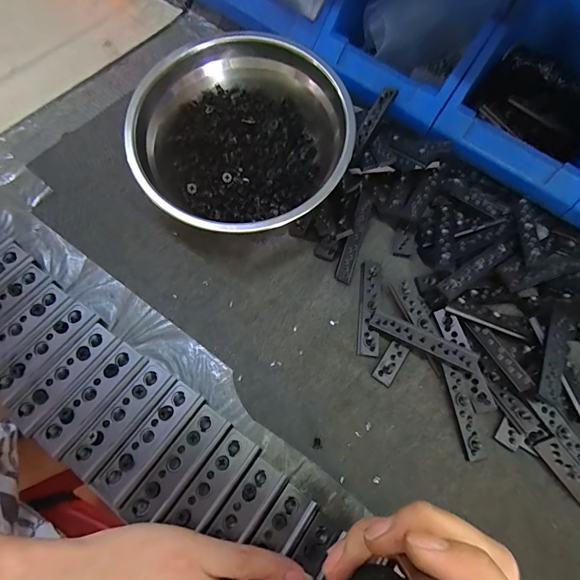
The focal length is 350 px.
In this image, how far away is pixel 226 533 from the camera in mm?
244

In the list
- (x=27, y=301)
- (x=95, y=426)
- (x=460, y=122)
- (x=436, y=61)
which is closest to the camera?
(x=95, y=426)

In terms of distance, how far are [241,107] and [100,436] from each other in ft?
1.057

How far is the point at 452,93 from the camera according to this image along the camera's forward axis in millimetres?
345

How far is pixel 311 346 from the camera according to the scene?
0.305 meters

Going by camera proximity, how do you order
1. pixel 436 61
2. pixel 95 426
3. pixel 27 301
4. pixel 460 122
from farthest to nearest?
1. pixel 436 61
2. pixel 460 122
3. pixel 27 301
4. pixel 95 426

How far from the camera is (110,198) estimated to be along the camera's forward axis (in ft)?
1.150

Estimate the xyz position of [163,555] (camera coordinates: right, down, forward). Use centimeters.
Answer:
(-7.7, 16.1, 21.6)

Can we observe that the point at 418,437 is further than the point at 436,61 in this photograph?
No

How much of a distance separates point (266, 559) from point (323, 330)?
167 millimetres

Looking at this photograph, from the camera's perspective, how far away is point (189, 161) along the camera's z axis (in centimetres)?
35.2

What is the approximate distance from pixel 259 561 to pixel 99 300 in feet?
0.776

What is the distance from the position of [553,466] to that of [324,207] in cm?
28.2

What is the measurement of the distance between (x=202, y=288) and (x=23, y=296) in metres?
0.146

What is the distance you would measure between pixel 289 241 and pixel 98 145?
0.229 m

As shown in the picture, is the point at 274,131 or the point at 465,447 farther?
the point at 274,131

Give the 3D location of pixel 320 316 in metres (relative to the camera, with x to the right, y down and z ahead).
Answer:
(0.027, 0.024, 0.316)

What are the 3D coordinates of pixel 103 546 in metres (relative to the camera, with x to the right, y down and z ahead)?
(-0.114, 0.157, 0.218)

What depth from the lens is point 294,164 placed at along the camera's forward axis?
0.358 metres

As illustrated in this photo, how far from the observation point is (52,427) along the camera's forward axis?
0.854 ft

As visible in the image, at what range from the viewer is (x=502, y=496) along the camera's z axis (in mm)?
271

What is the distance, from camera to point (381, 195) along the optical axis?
36.3cm

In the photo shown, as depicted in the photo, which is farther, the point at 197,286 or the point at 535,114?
the point at 535,114
